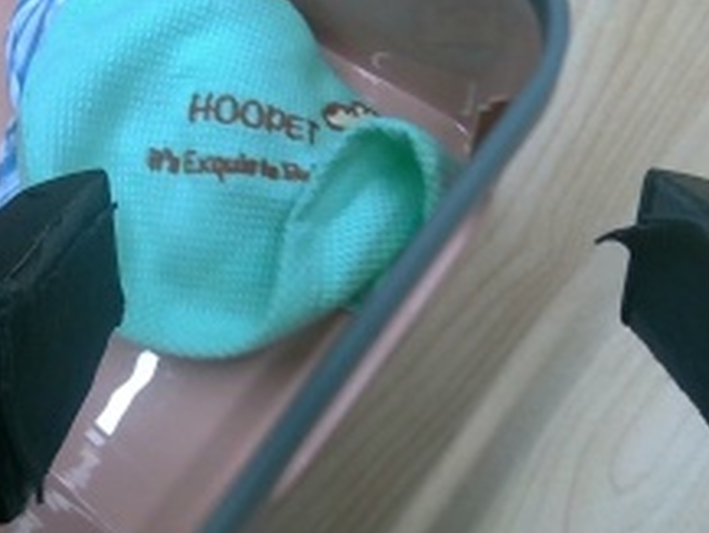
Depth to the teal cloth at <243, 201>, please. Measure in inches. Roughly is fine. Its depth is about 8 inches.
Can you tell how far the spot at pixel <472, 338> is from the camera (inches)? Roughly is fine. Roughly 9 inches.
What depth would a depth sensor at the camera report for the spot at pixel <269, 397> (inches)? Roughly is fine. It's about 9 inches away.
